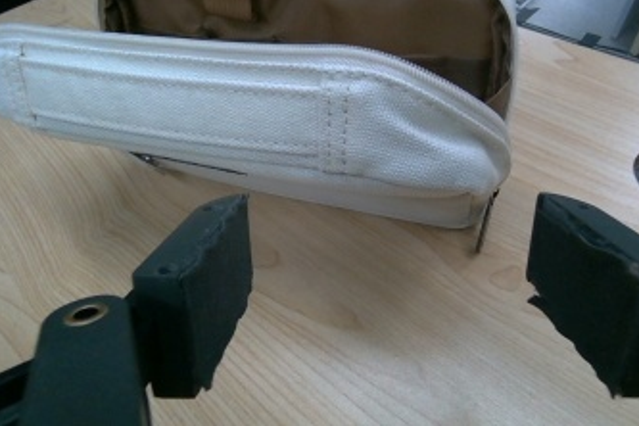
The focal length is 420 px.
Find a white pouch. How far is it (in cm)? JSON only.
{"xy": [319, 123], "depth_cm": 12.1}
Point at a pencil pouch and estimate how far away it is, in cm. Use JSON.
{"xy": [304, 83], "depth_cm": 11.9}
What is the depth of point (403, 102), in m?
0.119
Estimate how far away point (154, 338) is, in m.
0.068
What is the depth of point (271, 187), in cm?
22.1
